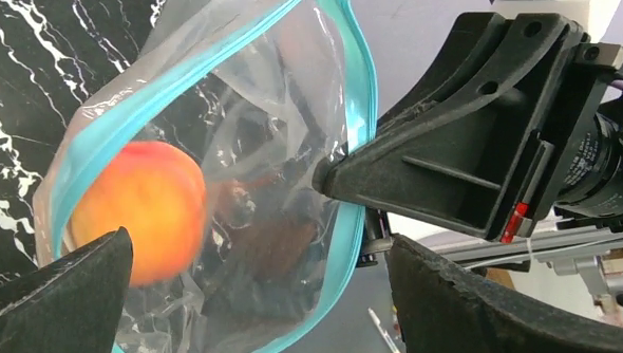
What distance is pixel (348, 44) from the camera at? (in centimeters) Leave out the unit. 18.6
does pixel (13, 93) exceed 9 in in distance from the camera yes
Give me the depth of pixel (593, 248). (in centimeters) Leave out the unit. 76.0
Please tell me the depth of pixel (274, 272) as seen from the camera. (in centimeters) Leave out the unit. 20.5
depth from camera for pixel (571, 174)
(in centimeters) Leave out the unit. 23.7
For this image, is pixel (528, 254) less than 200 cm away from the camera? yes
